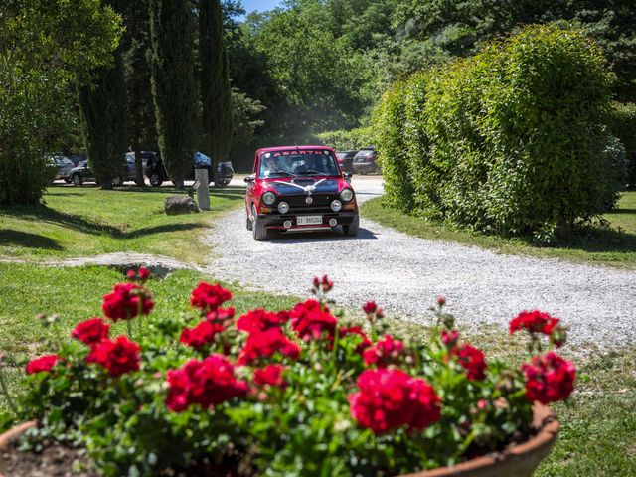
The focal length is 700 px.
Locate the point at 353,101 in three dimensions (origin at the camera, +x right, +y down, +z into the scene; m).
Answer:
(3.20, -12.38, 63.81)

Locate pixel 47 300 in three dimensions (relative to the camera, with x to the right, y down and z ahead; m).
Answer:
(-2.87, 0.66, 7.46)

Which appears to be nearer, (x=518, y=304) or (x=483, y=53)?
(x=518, y=304)

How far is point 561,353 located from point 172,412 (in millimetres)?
4446

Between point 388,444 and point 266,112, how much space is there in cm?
5289

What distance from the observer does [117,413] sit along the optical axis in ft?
7.37

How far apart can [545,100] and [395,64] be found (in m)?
28.4

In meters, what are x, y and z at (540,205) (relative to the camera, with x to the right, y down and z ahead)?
(3.67, -0.55, 11.64)

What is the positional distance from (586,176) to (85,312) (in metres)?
8.31

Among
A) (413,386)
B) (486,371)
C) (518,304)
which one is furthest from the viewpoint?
(518,304)

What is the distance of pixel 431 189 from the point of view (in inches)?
602

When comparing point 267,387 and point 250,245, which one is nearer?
point 267,387

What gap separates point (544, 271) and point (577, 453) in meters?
5.64

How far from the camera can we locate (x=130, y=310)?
289 cm

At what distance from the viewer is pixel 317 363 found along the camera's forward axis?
2520 mm

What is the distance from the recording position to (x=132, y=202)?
22719 millimetres

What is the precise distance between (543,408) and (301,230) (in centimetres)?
1115

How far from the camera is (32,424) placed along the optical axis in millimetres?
2506

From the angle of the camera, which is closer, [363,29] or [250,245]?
[250,245]

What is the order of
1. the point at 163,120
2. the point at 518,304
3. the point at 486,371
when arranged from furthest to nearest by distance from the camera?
the point at 163,120
the point at 518,304
the point at 486,371

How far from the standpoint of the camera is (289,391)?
2.20m

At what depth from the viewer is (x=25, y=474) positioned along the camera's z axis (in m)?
2.23

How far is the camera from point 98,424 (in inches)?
86.5
